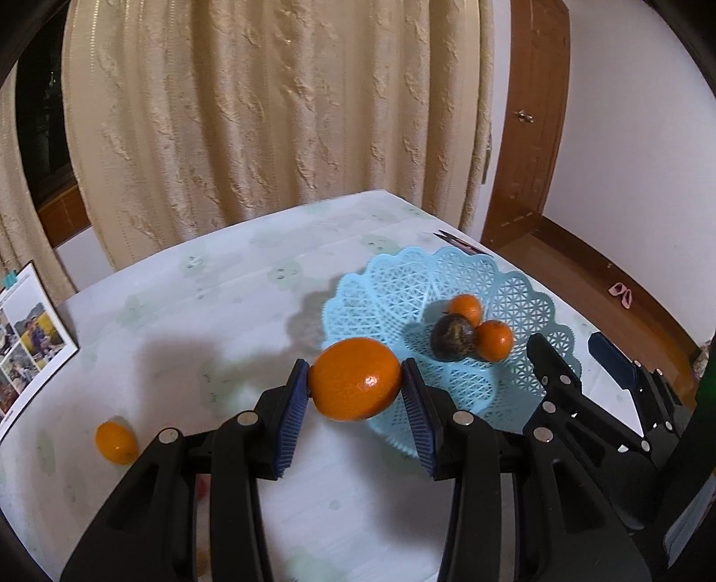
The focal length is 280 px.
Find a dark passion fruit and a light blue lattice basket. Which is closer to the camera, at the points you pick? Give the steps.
Dark passion fruit: pixel (453, 332), depth: about 21.3 cm
Light blue lattice basket: pixel (394, 304), depth: about 26.7 cm
Compare the depths: 21.3 < 26.7
Closer to the camera: dark passion fruit
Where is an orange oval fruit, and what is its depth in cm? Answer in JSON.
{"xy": [493, 336], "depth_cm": 21.5}
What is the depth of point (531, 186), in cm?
156.1
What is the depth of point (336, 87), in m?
0.56
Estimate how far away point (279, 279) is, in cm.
32.3
